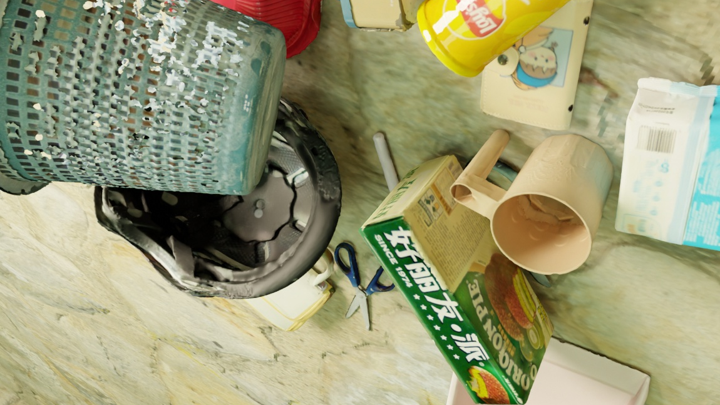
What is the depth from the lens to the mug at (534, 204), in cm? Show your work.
Opposite edges: (450, 187), (610, 187)
Real size parallel to the image plane ≈ 14.1 cm
Size in the image = 610 − 450 = 160 px
Focal length ≈ 570 px
Distance from the camera = focal length × real size ÷ size in the image = 570 × 14.1 ÷ 160 = 50.2 cm
